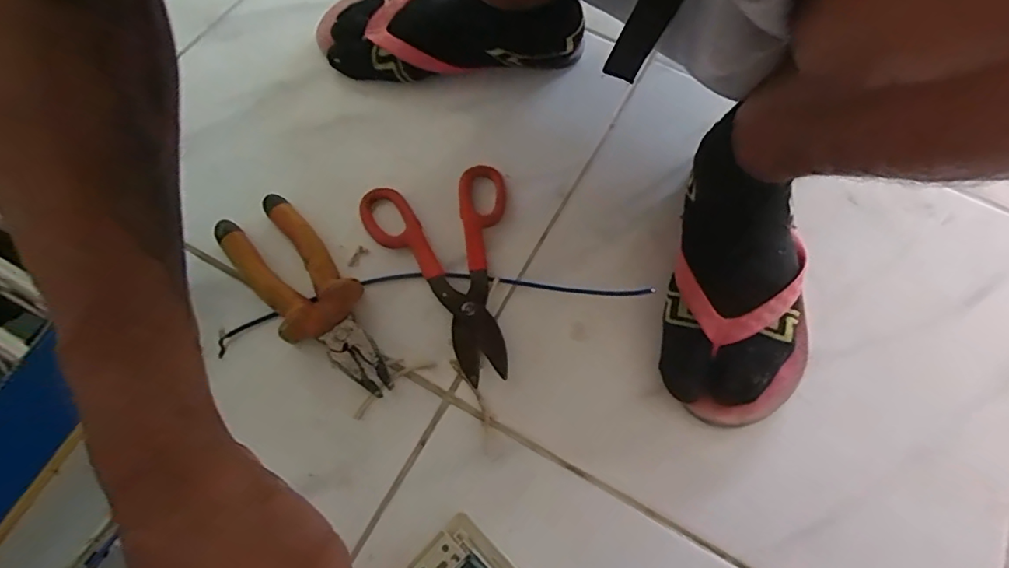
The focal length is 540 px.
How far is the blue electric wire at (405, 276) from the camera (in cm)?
42.9
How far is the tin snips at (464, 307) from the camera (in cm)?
43.3
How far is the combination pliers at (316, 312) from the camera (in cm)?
41.8
